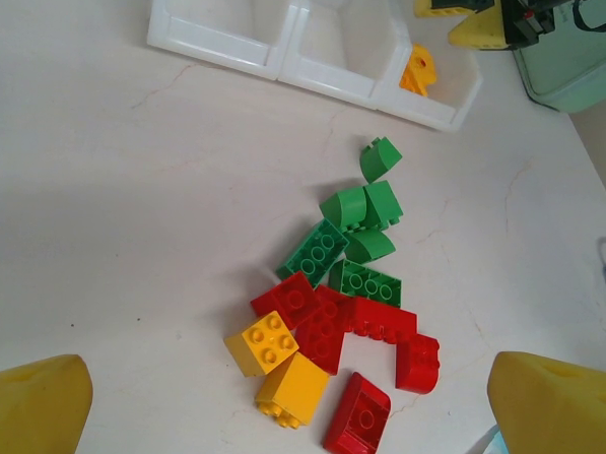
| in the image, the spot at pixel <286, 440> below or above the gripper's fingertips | Below. |
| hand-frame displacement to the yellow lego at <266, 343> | 0.5 inches to the left, 4.5 inches down and 5.3 inches forward. |
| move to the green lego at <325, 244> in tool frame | 1.3 inches to the right, 3.5 inches down and 9.1 inches forward. |
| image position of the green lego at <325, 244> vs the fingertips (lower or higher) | Higher. |
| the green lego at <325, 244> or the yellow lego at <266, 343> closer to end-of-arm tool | The yellow lego. |
